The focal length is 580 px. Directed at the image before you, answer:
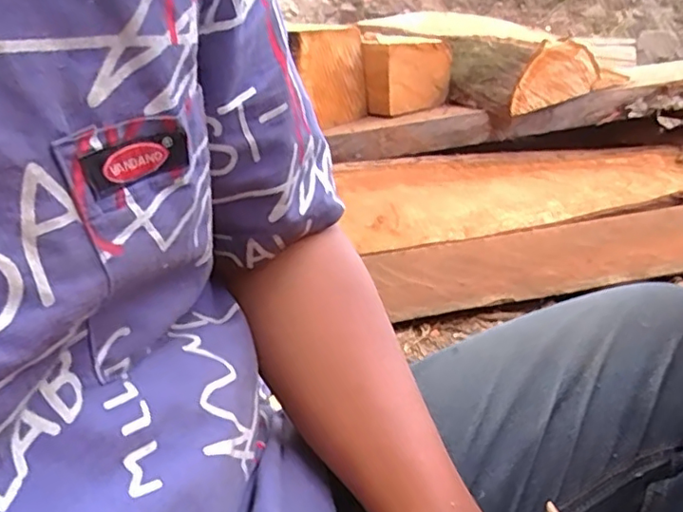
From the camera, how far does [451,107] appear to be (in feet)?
5.884

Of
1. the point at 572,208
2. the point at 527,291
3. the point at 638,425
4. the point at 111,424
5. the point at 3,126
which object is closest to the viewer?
the point at 3,126

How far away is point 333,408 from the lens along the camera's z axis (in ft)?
0.983

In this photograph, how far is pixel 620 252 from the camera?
1.556m

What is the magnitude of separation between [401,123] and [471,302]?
1.917 feet

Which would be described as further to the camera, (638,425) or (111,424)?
(638,425)

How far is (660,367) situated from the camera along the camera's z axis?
1.101 feet

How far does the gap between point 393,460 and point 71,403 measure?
14.6 cm

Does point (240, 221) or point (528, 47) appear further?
point (528, 47)

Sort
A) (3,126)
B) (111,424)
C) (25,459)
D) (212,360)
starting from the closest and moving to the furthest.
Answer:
1. (3,126)
2. (25,459)
3. (111,424)
4. (212,360)

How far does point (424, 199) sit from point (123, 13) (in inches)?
57.92

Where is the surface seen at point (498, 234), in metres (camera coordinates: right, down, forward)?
(0.434, -0.060, 1.569)

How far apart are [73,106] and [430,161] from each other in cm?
155.6

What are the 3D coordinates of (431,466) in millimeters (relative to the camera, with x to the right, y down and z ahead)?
(44, 102, 274)

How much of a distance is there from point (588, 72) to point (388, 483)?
177.6 cm

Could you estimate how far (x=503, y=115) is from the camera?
166.5 cm

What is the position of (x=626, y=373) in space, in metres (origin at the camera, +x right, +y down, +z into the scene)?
(0.175, 0.072, 0.338)

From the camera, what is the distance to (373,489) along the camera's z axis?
0.281m

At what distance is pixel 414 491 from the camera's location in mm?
269

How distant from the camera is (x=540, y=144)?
182.4cm

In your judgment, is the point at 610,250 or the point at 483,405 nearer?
the point at 483,405

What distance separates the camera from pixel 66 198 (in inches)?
7.11

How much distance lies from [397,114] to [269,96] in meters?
1.548
